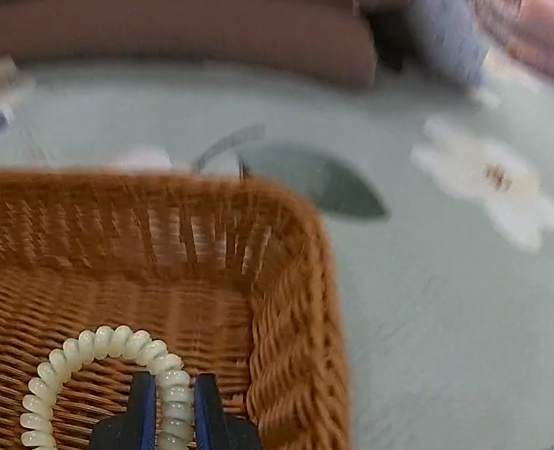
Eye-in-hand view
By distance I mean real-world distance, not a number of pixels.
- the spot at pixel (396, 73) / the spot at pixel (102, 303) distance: 52.6cm.
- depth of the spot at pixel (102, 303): 21.0cm.
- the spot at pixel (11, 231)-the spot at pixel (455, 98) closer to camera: The spot at pixel (11, 231).
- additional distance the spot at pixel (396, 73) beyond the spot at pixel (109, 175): 35.6cm.
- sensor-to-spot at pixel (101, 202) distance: 21.2cm.
